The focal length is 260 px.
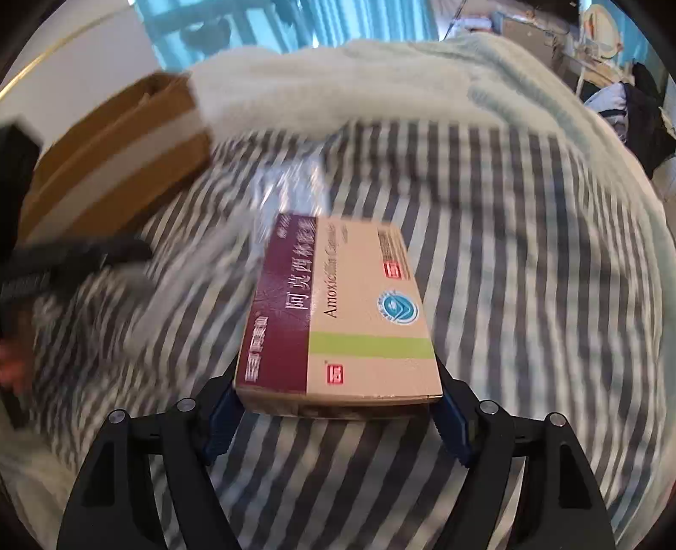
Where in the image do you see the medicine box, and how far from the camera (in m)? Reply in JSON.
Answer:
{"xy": [338, 312], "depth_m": 0.109}

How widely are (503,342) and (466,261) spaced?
64 mm

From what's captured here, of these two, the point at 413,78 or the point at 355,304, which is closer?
the point at 355,304

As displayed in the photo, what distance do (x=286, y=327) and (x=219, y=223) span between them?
17.3 centimetres

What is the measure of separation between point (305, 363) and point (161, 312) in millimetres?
152

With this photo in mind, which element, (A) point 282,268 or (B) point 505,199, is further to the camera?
(B) point 505,199

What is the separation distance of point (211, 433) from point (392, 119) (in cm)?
27.1

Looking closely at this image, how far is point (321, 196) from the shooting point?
223 mm

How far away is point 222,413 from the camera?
73 millimetres

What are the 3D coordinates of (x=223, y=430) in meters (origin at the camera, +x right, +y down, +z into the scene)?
(-0.039, 0.052, 0.072)

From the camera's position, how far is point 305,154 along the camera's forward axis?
0.244m

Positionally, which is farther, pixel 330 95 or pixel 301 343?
pixel 330 95

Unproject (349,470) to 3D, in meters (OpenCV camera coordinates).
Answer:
(0.005, 0.093, 0.101)

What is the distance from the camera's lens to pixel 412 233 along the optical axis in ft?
0.617

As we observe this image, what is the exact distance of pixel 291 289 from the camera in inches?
4.57

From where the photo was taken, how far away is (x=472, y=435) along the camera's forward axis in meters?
0.063

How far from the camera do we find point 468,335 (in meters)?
0.136

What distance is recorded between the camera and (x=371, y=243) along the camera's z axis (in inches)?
5.70
